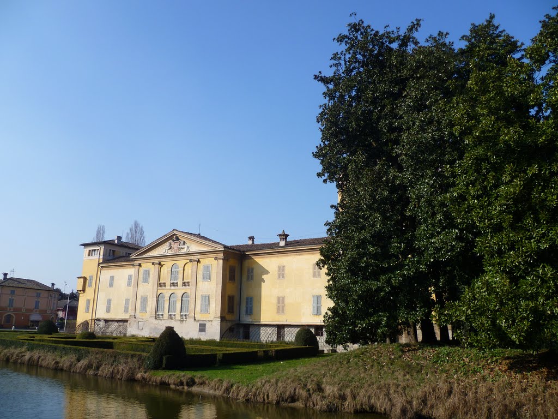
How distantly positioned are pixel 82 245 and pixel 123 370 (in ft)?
111

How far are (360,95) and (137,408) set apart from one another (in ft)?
50.9

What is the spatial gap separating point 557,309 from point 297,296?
994 inches

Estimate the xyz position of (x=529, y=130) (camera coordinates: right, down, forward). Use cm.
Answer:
(730, -231, 1262)

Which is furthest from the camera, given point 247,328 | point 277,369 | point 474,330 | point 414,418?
point 247,328

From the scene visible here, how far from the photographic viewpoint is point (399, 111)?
58.6ft

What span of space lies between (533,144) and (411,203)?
5.13 metres

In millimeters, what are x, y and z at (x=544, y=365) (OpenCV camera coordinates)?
(8529, 5023, 13945)

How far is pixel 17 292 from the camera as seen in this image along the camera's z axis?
66.2 meters

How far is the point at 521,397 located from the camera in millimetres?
12422

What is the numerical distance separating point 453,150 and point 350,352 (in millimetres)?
9654

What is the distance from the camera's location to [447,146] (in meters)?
15.7

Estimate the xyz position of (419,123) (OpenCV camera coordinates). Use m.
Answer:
(5.32, -3.25, 16.42)

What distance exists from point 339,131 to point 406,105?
11.6ft

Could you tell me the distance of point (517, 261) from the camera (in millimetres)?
11594

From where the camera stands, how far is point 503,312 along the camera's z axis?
11.8m

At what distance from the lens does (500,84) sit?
42.7 feet

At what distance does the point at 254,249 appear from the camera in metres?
38.8

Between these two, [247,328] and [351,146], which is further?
[247,328]

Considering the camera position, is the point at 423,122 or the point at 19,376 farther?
the point at 19,376

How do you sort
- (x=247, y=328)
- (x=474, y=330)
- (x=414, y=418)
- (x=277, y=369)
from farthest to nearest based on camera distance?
(x=247, y=328)
(x=277, y=369)
(x=474, y=330)
(x=414, y=418)

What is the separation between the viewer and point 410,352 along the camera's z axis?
17281mm
